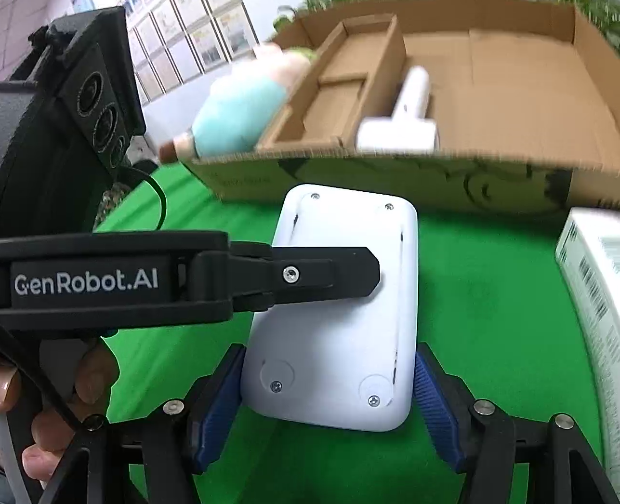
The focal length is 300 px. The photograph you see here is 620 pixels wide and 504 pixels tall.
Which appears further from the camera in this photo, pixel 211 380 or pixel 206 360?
pixel 206 360

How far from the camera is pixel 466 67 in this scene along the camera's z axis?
278mm

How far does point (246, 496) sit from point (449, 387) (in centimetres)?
12.1

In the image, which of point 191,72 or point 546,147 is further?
point 191,72

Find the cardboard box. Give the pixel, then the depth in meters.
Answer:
(568, 191), 0.136 meters

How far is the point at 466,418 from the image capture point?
63 millimetres

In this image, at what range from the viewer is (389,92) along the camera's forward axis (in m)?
0.271

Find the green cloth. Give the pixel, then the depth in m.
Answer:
[486,302], 0.149 m

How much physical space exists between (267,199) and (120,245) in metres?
0.255

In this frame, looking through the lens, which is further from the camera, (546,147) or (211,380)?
(546,147)

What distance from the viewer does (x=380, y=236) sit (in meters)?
0.122

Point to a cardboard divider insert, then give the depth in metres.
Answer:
(351, 74), 0.275 metres

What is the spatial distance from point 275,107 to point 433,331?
0.231m

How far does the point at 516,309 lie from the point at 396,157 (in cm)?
12.2

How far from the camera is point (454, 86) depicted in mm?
269

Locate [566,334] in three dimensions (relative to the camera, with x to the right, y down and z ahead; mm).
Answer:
(143, 44, 114)

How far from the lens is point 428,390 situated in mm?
84

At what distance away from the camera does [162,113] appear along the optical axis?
6.619ft

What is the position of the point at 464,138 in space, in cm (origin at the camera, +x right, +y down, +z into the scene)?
(13.9, -10.6, 23.1)

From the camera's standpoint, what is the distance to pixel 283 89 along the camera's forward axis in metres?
0.265
